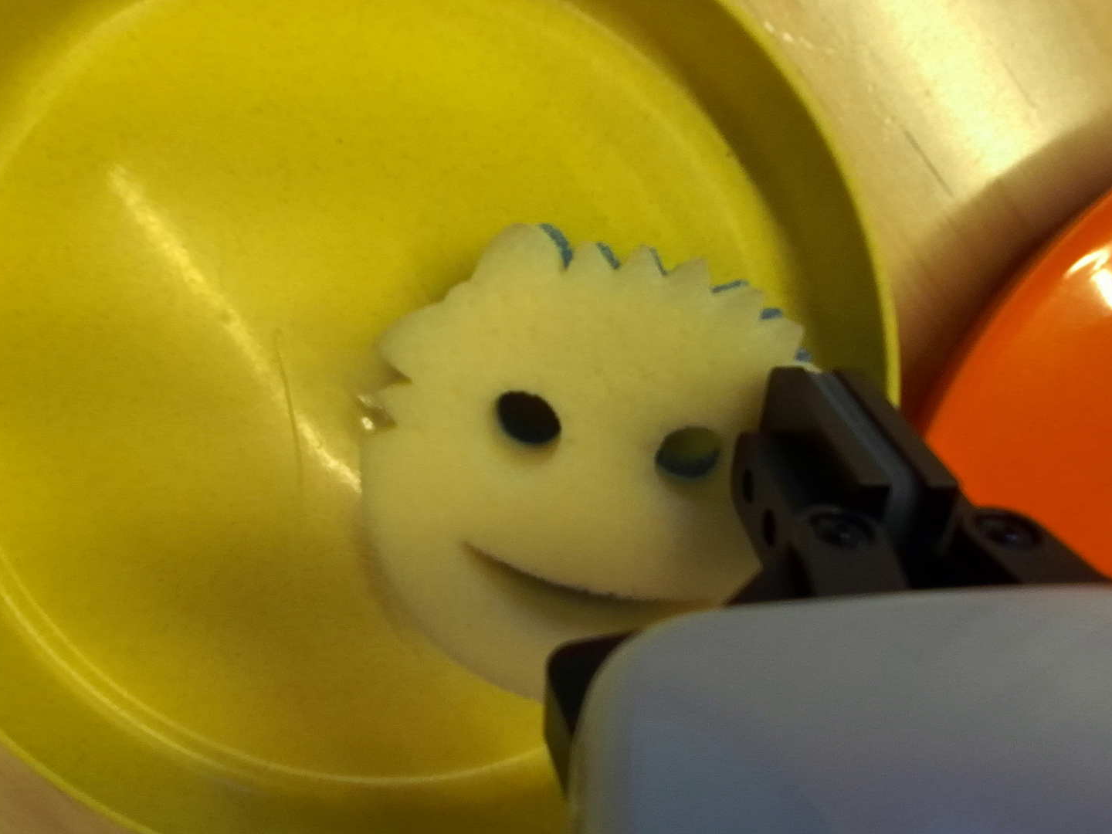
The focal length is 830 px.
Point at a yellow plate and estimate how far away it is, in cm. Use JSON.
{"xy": [179, 184], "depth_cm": 20.1}
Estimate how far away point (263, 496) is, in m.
0.221
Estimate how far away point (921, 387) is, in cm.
21.5
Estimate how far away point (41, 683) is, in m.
0.226
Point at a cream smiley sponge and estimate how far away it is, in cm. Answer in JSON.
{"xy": [575, 398], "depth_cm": 16.8}
